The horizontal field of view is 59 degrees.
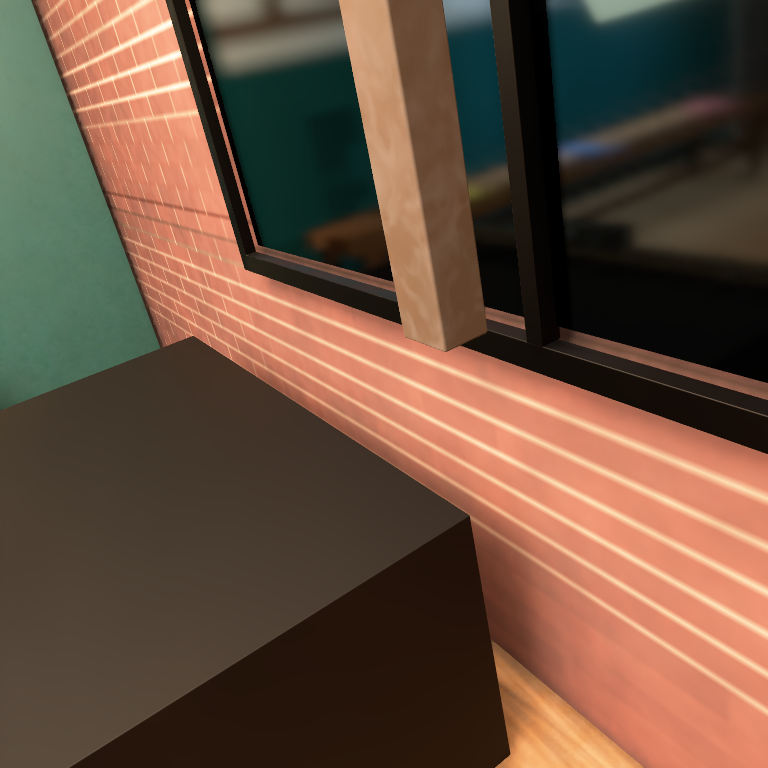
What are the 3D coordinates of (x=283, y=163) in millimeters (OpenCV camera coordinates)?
(-206, -453, 1389)

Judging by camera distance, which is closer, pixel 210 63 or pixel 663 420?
pixel 663 420

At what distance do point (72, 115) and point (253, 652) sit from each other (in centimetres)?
273.2

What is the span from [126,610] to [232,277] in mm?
1241

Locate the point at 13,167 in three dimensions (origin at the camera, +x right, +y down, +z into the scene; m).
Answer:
(-1.534, -0.896, 2.801)

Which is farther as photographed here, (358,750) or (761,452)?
(358,750)

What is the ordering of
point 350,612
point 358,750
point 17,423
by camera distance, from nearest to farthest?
point 350,612 < point 358,750 < point 17,423

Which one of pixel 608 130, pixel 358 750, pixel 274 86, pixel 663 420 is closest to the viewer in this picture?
pixel 608 130

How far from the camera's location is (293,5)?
1.12 metres

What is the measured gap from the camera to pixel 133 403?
169.5cm

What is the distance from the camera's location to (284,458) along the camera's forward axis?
1311 mm

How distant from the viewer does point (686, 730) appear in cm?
108.1

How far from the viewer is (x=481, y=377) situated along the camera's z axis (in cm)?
116.2

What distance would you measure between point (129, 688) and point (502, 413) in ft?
2.27

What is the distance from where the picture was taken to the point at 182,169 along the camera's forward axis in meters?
2.04

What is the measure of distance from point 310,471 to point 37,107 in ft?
7.86

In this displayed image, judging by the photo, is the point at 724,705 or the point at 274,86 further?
the point at 274,86

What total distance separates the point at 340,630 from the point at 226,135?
4.030ft

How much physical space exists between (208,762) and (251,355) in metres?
1.46

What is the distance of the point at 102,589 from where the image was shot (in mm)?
1062

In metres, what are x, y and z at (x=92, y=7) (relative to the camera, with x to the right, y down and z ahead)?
(-0.919, -1.187, 2.134)

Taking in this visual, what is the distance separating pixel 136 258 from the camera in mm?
3078

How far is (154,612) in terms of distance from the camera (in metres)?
0.99
